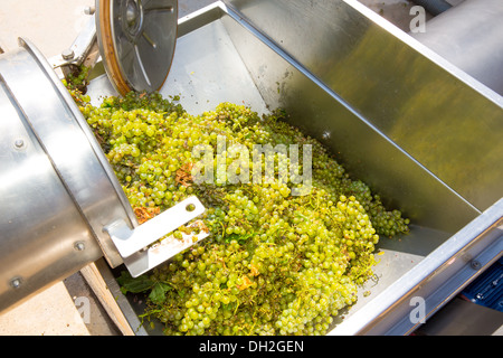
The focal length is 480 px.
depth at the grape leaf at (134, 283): 80.4 cm
